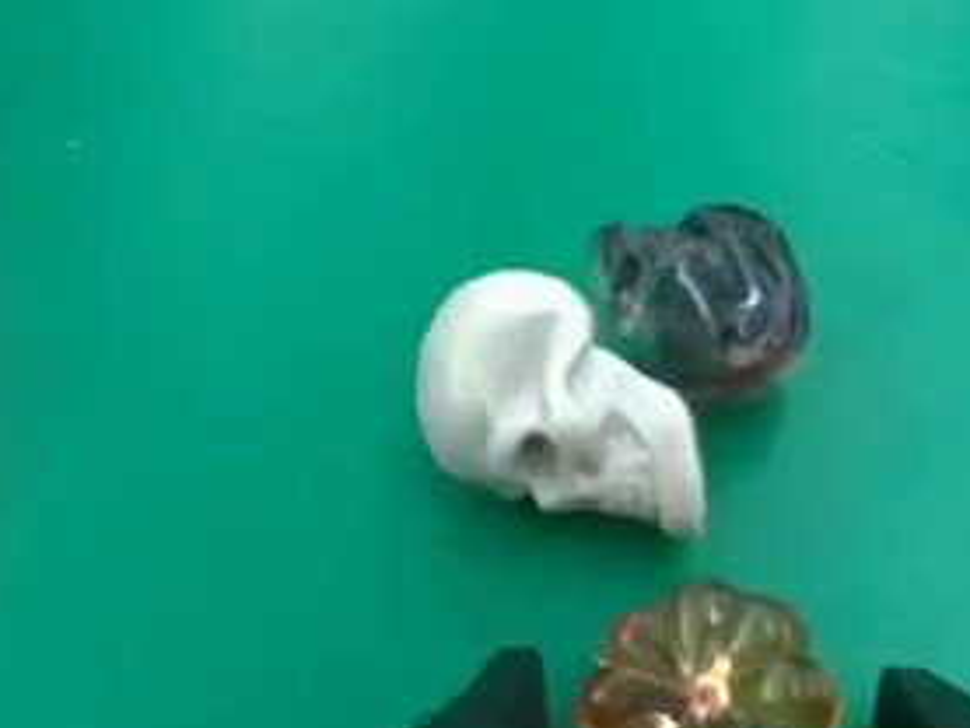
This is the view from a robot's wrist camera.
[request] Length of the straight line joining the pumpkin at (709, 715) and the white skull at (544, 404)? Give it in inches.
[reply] 1.3in
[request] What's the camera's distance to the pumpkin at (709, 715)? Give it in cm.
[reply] 10.3cm
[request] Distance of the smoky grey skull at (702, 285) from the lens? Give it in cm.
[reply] 11.6cm
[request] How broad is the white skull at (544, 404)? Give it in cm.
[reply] 2.8cm
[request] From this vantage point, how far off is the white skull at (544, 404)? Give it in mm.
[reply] 111mm
